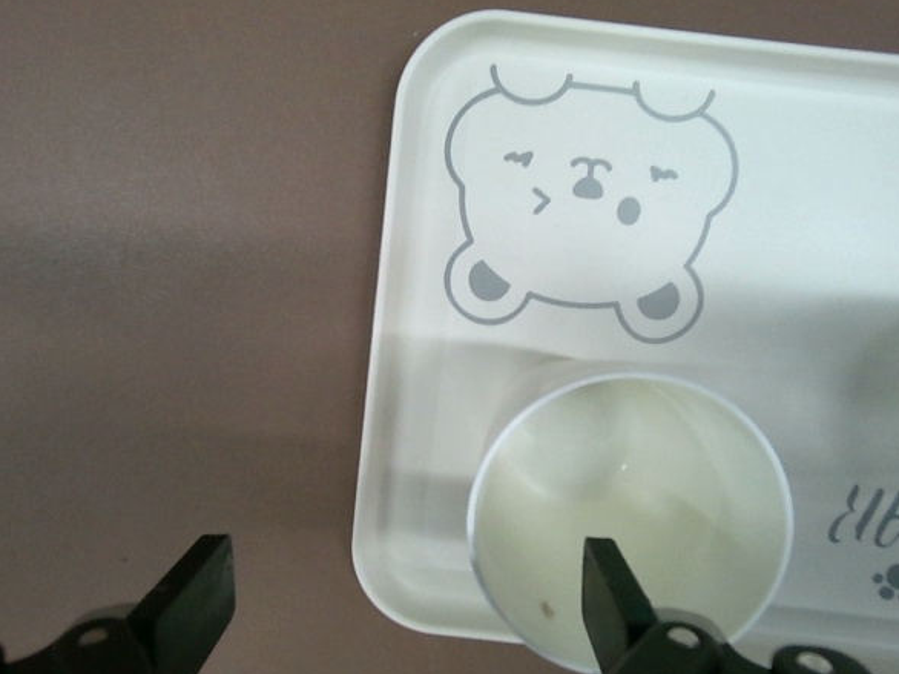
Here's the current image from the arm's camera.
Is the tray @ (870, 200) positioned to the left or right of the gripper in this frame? Right.
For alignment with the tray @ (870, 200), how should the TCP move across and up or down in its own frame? Right: 6.3 in; up: 4.3 in.
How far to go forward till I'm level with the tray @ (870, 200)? 2.2 in.
